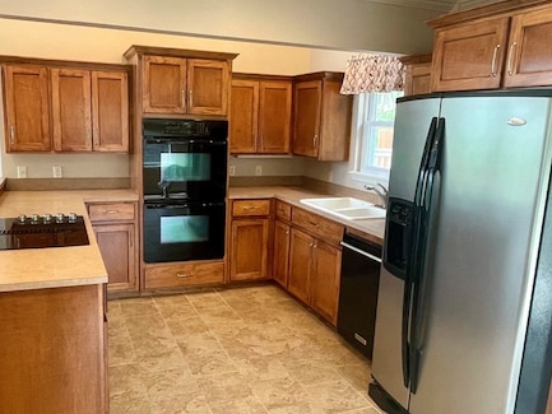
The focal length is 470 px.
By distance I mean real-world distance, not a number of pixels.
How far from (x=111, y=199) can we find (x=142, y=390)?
68.1 inches

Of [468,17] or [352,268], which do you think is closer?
[468,17]

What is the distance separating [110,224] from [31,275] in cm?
207

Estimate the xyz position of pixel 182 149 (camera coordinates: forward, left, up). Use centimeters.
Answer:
(406, 81, 50)

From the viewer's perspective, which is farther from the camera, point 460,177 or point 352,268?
point 352,268

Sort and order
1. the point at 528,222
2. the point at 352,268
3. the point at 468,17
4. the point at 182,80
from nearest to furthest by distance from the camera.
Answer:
the point at 528,222 → the point at 468,17 → the point at 352,268 → the point at 182,80

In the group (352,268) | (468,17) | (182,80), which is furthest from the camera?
(182,80)

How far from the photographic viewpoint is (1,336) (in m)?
1.86

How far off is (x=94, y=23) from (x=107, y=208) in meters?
1.75

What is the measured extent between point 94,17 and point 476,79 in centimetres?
199

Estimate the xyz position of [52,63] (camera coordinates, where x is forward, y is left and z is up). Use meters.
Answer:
(3.81, 1.85, 1.19)

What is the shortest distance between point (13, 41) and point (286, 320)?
3301 mm

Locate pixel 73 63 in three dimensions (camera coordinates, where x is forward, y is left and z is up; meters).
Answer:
(3.87, 1.70, 1.21)

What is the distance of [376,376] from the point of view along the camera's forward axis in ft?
9.06

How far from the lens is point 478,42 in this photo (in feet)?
7.70

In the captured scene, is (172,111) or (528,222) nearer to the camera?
(528,222)

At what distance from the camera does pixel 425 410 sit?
2.39m

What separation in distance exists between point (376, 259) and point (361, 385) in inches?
31.1

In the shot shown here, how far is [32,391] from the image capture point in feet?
6.37

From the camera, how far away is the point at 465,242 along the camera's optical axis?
6.96 ft

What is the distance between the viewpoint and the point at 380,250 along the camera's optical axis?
3007mm

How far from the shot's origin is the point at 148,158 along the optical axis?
3942 mm

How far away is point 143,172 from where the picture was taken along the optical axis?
3.95 metres
